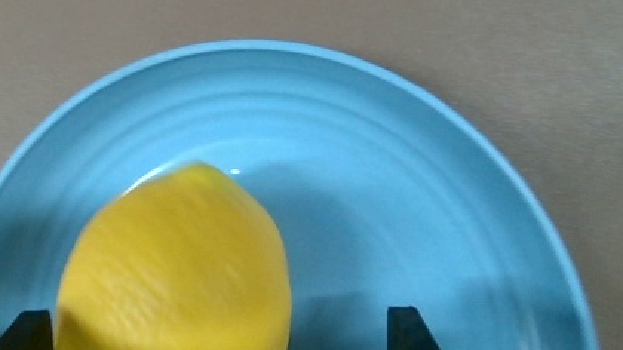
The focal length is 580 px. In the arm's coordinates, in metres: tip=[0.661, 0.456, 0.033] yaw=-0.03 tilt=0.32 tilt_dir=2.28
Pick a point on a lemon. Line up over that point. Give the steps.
Lemon: pixel (175, 306)
Where the gripper would land: (222, 316)
Gap right in the picture: about -0.001 m
Gap up in the picture: about 0.009 m
Picture right, in the arm's axes = (cos(yaw), sin(yaw)) = (cos(-0.03), sin(-0.03)) = (1.000, -0.030)
Picture up, in the arm's axes = (-sin(yaw), cos(yaw)) = (0.030, 1.000)
Move = gap right * picture right + gap up * picture up = -0.001 * (1.000, -0.030) + 0.009 * (0.030, 1.000) = (-0.001, 0.009) m
New position = tip + move = (0.661, 0.456) + (-0.001, 0.009) = (0.660, 0.465) m
Distance to move = sqrt((-0.001)^2 + 0.009^2) = 0.009 m
Lined up before moving (within 0.02 m)? 0.009 < 0.02, so yes
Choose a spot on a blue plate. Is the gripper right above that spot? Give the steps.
Blue plate: pixel (407, 196)
Where the gripper would land: (222, 316)
Gap right in the picture: about 0.054 m
Gap up in the picture: about 0.033 m
Picture right, in the arm's axes = (cos(yaw), sin(yaw)) = (cos(-0.03), sin(-0.03)) = (1.000, -0.030)
Picture up, in the arm's axes = (-sin(yaw), cos(yaw)) = (0.030, 1.000)
Move = gap right * picture right + gap up * picture up = 0.054 * (1.000, -0.030) + 0.033 * (0.030, 1.000) = (0.055, 0.031) m
New position = tip + move = (0.661, 0.456) + (0.055, 0.031) = (0.716, 0.487) m
Distance to move = sqrt(0.055^2 + 0.031^2) = 0.063 m
Lined up (within 0.02 m)? 0.063 >= 0.02, so no
